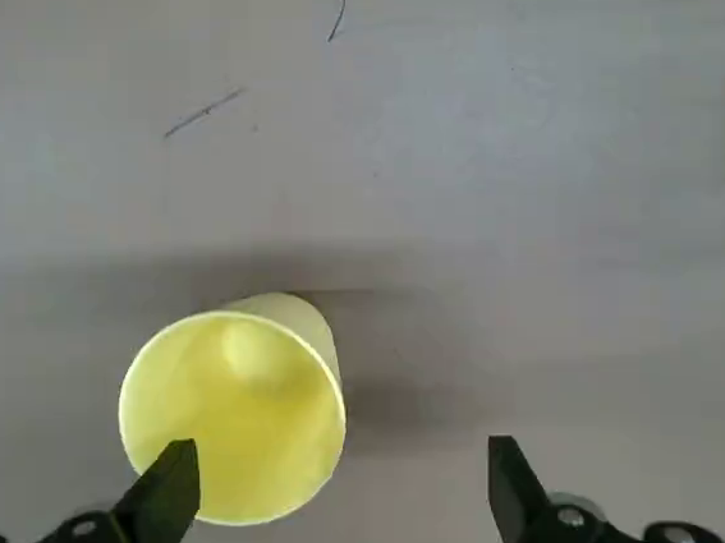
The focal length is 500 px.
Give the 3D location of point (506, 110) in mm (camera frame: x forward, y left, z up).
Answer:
(224, -66, 74)

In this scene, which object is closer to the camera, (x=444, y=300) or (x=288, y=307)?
(x=288, y=307)

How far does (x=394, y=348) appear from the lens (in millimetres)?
243

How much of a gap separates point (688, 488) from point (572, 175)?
0.570 feet

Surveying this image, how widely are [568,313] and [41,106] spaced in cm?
26.7

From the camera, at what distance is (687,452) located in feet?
0.81

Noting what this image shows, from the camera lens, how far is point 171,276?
0.791ft

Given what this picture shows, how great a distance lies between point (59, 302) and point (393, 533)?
20.6cm

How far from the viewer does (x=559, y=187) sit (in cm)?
22.9

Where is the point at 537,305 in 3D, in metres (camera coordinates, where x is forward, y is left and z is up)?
(0.238, -0.085, -0.017)

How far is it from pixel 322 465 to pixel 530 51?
19.5cm

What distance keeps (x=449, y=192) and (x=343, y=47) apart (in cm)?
8.1

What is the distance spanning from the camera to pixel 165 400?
0.19 meters

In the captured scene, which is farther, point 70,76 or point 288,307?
point 70,76

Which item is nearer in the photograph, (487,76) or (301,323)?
(301,323)

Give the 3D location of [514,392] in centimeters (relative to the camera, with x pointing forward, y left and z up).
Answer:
(24.5, -7.6, -6.1)

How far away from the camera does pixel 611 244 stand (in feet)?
0.76

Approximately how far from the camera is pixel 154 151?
232mm

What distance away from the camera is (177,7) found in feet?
0.73

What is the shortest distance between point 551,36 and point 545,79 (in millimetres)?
19

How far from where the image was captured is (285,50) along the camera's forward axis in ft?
0.73
